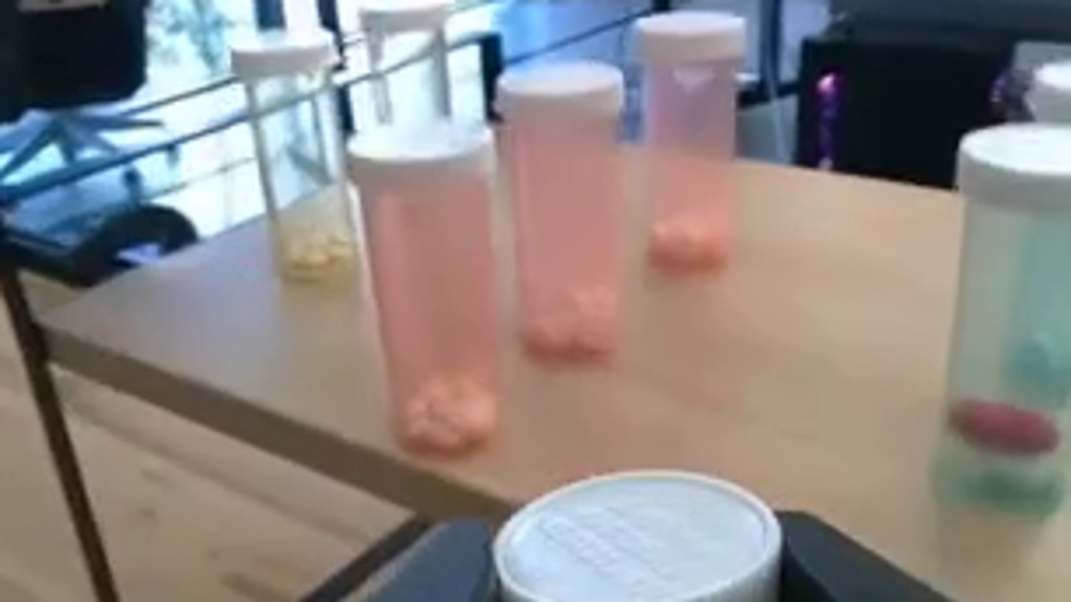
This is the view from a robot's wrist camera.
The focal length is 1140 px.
In the OpenGL convention, where the camera looks down the negative z axis, which object has a z value nearer to zero, the white cap seen at column 638, row 558 or the pink white-capped medicine bottle seen at column 687, row 40?
Answer:
the white cap
Zoomed in at the top of this image and scrolling down, which of the pink white-capped medicine bottle seen at column 687, row 40 or the white cap seen at column 638, row 558 comes into view first?
Answer:
the pink white-capped medicine bottle
At a constant speed, which of the pink white-capped medicine bottle seen at column 687, row 40 or the white cap seen at column 638, row 558 would the camera reach later if heading straight for it?
Answer:
the pink white-capped medicine bottle
